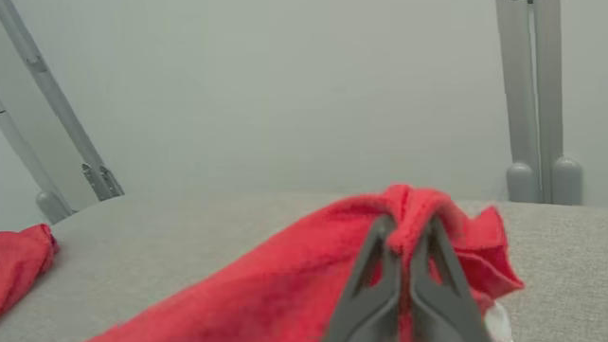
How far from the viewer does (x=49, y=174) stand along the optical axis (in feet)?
3.687

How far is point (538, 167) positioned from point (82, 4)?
2.732 feet

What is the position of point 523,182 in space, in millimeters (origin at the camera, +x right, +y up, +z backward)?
(317, -16, -636)

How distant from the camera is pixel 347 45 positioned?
2.246ft

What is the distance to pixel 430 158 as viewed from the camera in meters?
0.706

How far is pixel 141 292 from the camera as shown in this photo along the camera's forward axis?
0.391m

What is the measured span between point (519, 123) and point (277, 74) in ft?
1.266

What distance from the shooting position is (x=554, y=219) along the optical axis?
0.325 metres

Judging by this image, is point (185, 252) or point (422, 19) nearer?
point (185, 252)

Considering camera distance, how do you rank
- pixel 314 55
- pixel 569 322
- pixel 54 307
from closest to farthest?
pixel 569 322
pixel 54 307
pixel 314 55

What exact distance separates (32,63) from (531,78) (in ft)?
3.237

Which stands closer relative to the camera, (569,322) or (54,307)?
(569,322)

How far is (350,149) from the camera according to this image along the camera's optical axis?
0.778 m

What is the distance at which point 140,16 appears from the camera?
86.6 centimetres

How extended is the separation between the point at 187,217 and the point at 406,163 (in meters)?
0.369

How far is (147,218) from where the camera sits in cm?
52.9

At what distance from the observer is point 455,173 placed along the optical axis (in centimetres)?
69.7

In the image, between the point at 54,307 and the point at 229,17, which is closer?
the point at 54,307

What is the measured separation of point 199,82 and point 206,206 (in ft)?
1.379

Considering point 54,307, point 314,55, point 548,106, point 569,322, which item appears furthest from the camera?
point 314,55

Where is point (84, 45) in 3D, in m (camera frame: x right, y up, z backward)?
(-0.412, 0.239, -0.986)

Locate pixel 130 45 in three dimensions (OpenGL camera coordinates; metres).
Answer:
(-0.308, 0.226, -0.920)

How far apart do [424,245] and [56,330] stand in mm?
373
